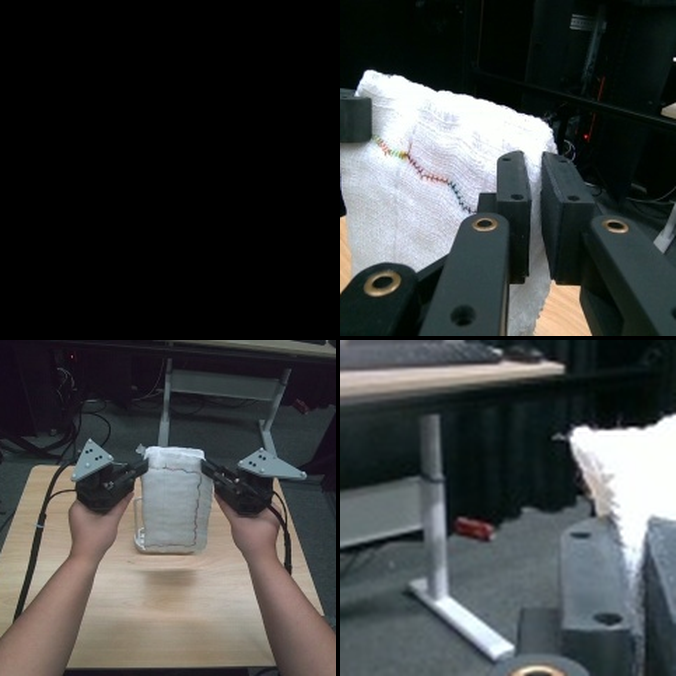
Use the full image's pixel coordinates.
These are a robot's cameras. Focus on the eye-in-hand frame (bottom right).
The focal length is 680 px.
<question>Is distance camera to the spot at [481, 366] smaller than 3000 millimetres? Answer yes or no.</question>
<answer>Yes</answer>
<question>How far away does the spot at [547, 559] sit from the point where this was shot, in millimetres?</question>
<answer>2293 millimetres</answer>
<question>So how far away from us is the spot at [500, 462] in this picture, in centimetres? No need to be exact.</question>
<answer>247 centimetres</answer>
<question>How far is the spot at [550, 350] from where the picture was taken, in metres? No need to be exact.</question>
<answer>2.48 metres</answer>
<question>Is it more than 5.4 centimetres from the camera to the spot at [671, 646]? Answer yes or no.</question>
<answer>Yes</answer>
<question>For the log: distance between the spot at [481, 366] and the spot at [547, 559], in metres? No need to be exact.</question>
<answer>0.98 metres</answer>
